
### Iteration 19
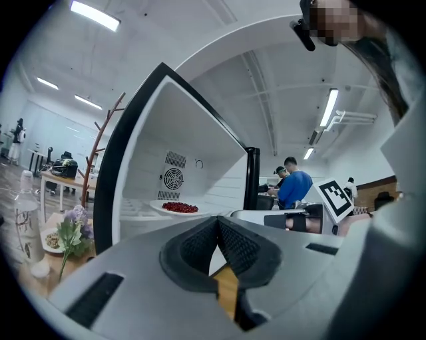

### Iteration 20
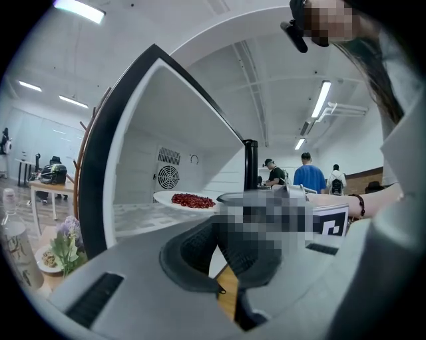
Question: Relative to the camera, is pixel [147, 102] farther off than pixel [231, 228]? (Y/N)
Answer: Y

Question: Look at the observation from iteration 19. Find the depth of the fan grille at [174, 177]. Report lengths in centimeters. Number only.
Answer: 34.9

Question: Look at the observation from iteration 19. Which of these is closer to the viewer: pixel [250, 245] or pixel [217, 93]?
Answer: pixel [250, 245]

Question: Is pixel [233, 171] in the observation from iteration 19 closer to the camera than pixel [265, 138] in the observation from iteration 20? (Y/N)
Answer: Y

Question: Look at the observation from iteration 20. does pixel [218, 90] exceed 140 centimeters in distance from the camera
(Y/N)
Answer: Y

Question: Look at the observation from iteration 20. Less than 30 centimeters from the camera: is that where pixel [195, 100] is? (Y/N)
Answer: Y

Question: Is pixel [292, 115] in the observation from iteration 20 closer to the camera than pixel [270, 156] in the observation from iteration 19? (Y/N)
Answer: Y

